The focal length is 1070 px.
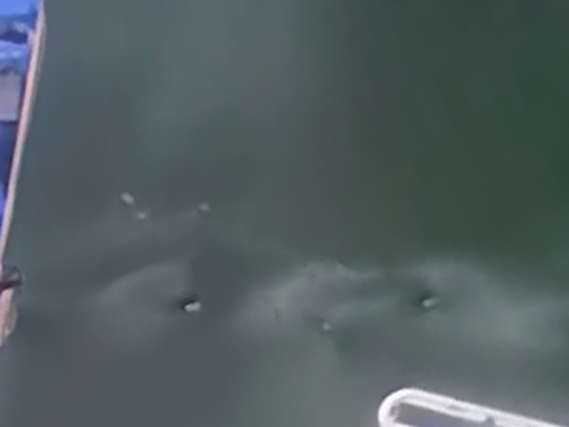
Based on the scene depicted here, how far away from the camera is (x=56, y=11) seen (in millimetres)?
548

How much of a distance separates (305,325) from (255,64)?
25.2 cm

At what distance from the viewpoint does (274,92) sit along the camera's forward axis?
682mm

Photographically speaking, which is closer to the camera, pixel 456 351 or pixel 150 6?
pixel 456 351

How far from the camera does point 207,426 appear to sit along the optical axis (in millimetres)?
420

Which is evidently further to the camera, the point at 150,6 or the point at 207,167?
the point at 207,167

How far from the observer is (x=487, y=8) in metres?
0.735

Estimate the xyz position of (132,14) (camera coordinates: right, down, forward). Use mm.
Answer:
(-83, -109, 578)

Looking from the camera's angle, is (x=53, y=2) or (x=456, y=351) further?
(x=53, y=2)

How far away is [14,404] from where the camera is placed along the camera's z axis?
0.417 m

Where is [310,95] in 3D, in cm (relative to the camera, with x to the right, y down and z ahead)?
(1.7, -7.8, 70.6)

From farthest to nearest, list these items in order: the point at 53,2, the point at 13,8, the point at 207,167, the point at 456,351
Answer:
the point at 13,8 > the point at 207,167 > the point at 53,2 > the point at 456,351

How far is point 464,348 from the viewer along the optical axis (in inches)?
17.08

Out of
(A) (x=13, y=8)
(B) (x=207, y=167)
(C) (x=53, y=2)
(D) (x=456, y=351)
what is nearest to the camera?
(D) (x=456, y=351)

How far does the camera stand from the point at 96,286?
18.28 inches

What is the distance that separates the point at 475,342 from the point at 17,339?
18.6cm

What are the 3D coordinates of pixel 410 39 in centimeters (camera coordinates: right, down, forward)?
(8.5, -11.8, 72.1)

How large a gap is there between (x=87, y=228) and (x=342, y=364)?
13.3 centimetres

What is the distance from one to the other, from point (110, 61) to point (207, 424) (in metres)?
0.243

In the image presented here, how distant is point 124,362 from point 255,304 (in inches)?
2.40

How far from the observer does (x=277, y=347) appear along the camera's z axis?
44.3 cm

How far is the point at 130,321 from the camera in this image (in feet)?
1.481
